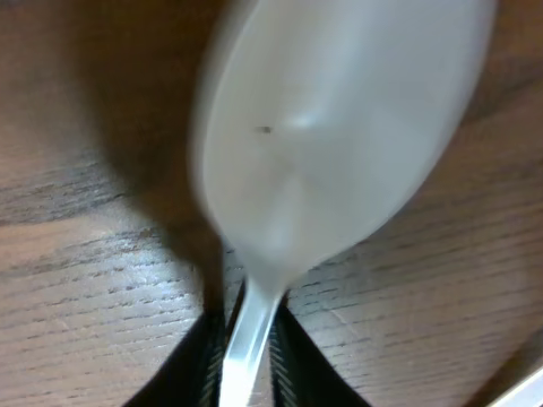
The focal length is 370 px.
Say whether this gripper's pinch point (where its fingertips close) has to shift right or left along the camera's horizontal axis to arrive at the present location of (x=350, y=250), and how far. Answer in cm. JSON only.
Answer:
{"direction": "right", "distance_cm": 2.6}

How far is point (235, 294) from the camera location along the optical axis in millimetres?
89

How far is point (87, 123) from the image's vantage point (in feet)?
0.208

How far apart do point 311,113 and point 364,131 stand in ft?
0.036

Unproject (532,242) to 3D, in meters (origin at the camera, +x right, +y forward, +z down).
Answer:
(0.059, 0.088, 0.009)

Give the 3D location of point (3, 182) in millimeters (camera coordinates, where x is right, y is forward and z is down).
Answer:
(-53, 68, -4)

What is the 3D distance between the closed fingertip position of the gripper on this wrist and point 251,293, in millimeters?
14

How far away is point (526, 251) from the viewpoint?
0.089 metres

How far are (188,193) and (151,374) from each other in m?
0.062

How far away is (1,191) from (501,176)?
0.329 ft

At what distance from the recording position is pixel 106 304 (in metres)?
0.087

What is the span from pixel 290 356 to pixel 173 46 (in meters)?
0.057

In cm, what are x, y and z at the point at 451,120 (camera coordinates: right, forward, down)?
(3.3, 7.0, -1.5)

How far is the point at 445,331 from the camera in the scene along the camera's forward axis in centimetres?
10.2

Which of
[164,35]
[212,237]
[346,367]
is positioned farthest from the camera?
[346,367]

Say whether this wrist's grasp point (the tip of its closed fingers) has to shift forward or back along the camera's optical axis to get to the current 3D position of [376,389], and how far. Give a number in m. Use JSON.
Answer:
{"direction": "forward", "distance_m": 0.020}

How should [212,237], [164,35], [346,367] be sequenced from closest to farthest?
[164,35]
[212,237]
[346,367]

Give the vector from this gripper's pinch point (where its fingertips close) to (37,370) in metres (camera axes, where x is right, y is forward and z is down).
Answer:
(-0.058, 0.004, 0.013)

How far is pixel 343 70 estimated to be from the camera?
6.4 cm

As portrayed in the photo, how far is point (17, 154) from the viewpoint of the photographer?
6.5 cm

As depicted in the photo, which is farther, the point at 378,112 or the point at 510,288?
the point at 510,288

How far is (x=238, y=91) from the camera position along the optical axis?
0.064 metres

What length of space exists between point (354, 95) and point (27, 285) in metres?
0.084

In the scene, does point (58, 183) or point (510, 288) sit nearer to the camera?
point (58, 183)

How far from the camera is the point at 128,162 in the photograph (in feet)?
0.224

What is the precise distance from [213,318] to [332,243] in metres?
0.032
